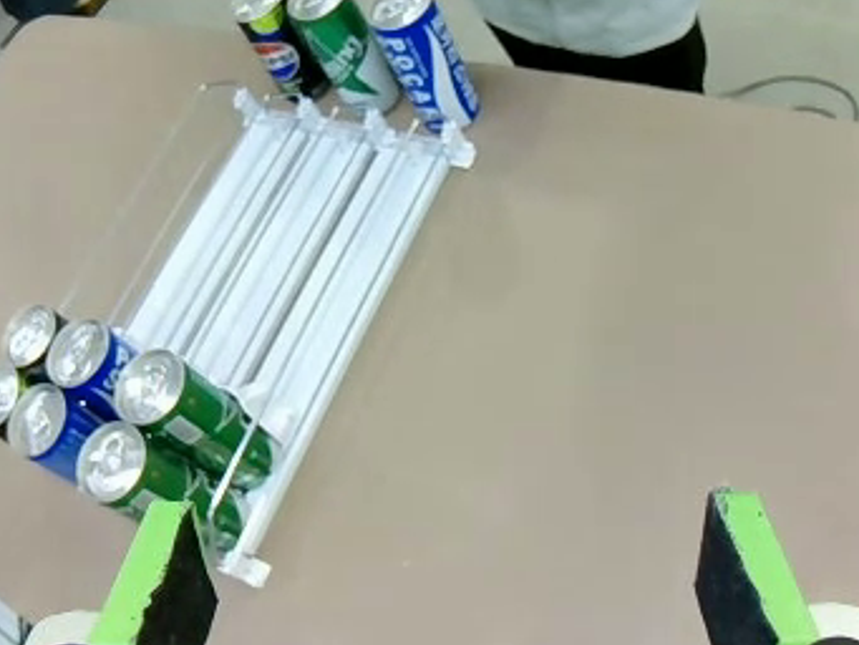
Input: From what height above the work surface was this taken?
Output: about 0.565 meters
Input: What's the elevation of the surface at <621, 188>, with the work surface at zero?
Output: about 0.000 meters
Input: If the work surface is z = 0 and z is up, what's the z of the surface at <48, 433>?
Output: about 0.143 meters
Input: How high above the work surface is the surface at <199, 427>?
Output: about 0.109 meters
